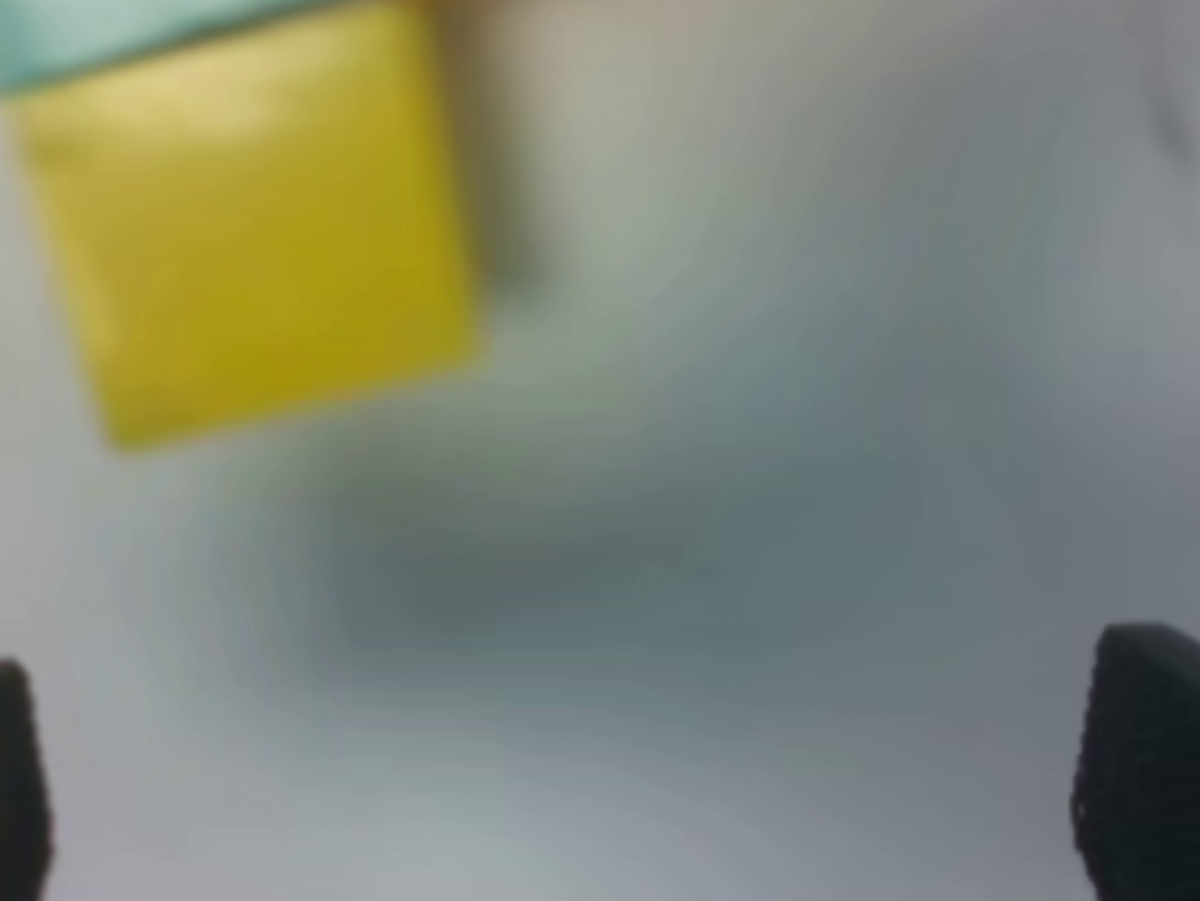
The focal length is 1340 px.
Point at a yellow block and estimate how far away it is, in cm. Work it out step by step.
Location: (251, 206)
Edges: (63, 276), (451, 170)
Apparent span = sqrt((451 - 63)^2 + (276 - 170)^2) = 402 px
True span: about 4.0 cm
Depth = focal length * true span / apparent span = 1340 * 4.0 / 402 = 13.3 cm
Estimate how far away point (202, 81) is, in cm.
12.8
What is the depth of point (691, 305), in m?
0.163
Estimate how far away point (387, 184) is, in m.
0.132
